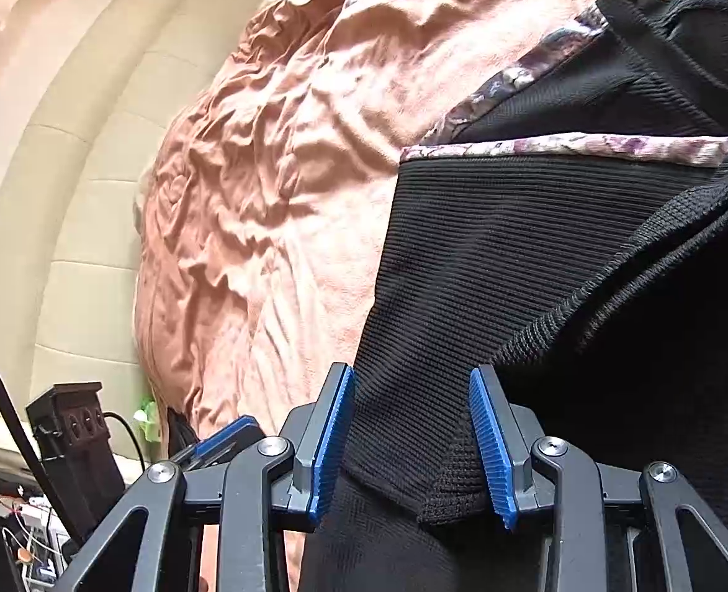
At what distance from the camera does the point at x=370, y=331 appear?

Approximately 0.203 m.

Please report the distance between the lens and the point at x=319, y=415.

The depth is 0.097 m.

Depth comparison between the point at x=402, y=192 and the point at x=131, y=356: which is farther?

The point at x=131, y=356 is the more distant one.

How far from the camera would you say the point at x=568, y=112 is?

Looks like 0.128 m.

